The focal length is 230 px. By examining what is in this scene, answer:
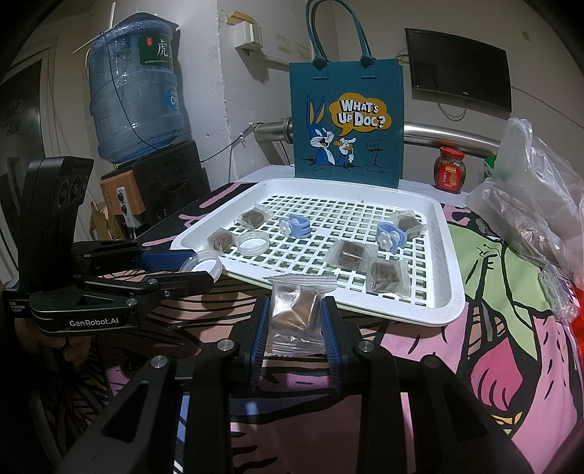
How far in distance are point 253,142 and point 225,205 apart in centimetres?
39.3

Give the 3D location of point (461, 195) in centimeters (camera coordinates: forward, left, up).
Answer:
(41.4, -39.9, 11.7)

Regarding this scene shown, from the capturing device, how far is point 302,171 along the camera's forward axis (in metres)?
0.54

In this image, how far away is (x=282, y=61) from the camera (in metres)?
0.63

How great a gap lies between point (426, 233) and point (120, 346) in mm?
392

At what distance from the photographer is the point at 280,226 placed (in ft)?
0.95

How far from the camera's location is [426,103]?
42.95 inches

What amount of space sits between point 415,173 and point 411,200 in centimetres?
133.2

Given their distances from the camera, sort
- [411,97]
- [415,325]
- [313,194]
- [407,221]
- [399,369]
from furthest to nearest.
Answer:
[411,97], [313,194], [407,221], [415,325], [399,369]

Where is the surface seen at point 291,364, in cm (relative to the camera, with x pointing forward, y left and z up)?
(15.5, 0.2, -9.1)

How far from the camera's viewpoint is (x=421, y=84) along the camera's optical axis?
1000 mm

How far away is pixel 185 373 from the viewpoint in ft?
0.21

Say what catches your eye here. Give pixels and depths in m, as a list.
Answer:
- tray [453,263]: 0.178 m

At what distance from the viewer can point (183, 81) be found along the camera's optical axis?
48.5 centimetres

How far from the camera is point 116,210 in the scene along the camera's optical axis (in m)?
0.45

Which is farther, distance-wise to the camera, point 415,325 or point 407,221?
point 407,221

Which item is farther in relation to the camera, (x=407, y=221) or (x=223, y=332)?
(x=407, y=221)

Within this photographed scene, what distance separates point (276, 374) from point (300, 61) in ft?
3.59
